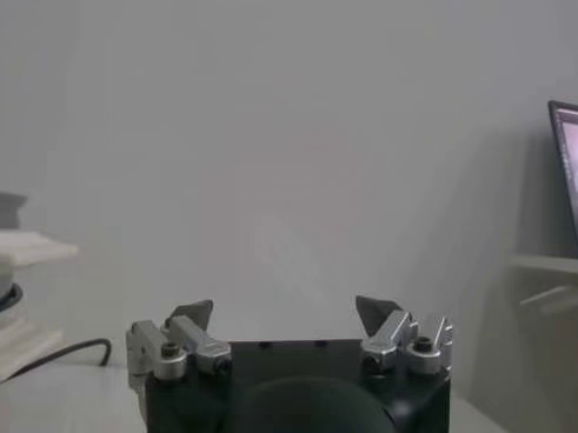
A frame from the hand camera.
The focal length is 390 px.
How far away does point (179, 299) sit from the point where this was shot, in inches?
21.8 in from the camera.
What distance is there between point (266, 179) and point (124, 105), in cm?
Approximately 22.9 cm.
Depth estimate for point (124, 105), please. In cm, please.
54.6 cm.
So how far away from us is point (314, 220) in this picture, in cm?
I'd say 59.4 cm.
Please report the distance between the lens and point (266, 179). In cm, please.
Roughly 58.2 cm from the viewpoint.
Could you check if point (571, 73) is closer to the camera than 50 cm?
no
